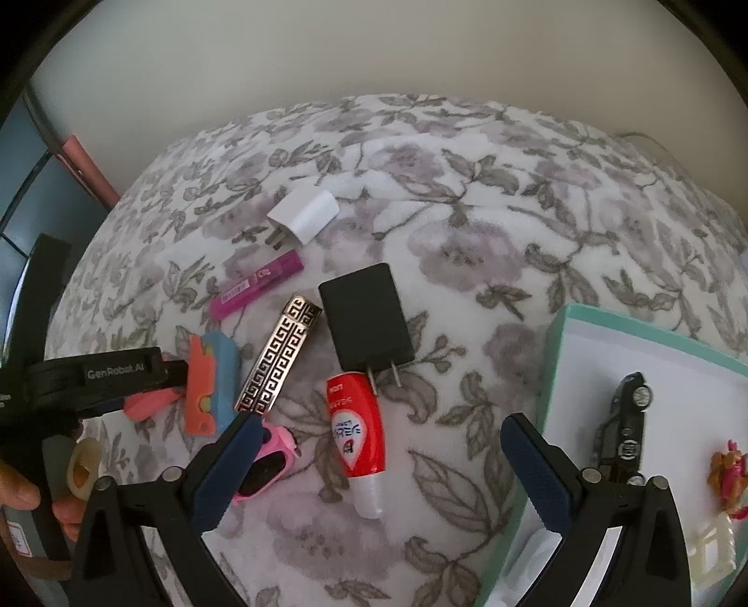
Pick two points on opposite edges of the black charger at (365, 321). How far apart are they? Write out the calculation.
True size ~ 5.6 cm
Opposite edges: (351, 272), (381, 371)
Size in pixels = sqrt((381 - 351)**2 + (371 - 272)**2) = 103 px
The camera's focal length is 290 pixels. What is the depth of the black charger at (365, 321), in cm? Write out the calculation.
Depth = focal length * true size / size in pixels = 290 * 5.6 / 103 = 15.8 cm
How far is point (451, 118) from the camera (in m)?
0.263
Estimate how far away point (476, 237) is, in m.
0.184
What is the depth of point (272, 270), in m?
0.198
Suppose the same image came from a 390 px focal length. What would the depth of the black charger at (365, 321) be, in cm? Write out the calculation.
Depth = focal length * true size / size in pixels = 390 * 5.6 / 103 = 21.2 cm
